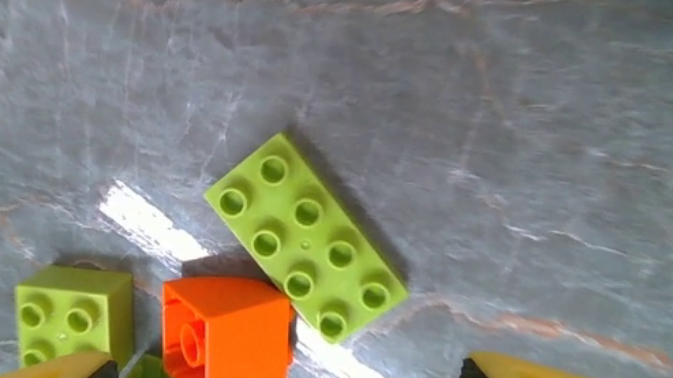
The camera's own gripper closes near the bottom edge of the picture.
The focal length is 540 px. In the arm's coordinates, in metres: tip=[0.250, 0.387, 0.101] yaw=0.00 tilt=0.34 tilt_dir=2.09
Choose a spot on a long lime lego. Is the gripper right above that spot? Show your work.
Long lime lego: at (306, 236)
Going straight down, the gripper lands at: (326, 256)
Error right in the picture ≈ -0.006 m
Error up in the picture ≈ 0.006 m
Picture right, in the arm's axes = (cos(yaw), sin(yaw)) = (cos(0.00), sin(0.00)) = (1.000, 0.000)
Picture up, in the arm's axes = (-sin(yaw), cos(yaw)) = (0.000, 1.000)
Move = error right · picture right + error up · picture up = -0.006 · (1.000, 0.000) + 0.006 · (0.000, 1.000) = (-0.006, 0.006) m
Goal = tip + move = (0.250, 0.387) + (-0.006, 0.006) = (0.244, 0.393) m
Length of the move = √((-0.006)² + 0.006²) = 0.008 m
Lined up (within 0.02 m)? 0.008 < 0.02, so yes
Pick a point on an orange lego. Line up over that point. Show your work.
Orange lego: at (227, 345)
Going straight down, the gripper lands at: (326, 256)
Error right in the picture ≈ -0.026 m
Error up in the picture ≈ -0.023 m
Picture right, in the arm's axes = (cos(yaw), sin(yaw)) = (cos(0.00), sin(0.00)) = (1.000, 0.000)
Picture up, in the arm's axes = (-sin(yaw), cos(yaw)) = (0.000, 1.000)
Move = error right · picture right + error up · picture up = -0.026 · (1.000, 0.000) + (-0.023) · (0.000, 1.000) = (-0.026, -0.023) m
Goal = tip + move = (0.250, 0.387) + (-0.026, -0.023) = (0.224, 0.364) m
Length of the move = √((-0.026)² + (-0.023)²) = 0.035 m
Lined up before moving (within 0.02 m)? 0.035 ≥ 0.02, so no
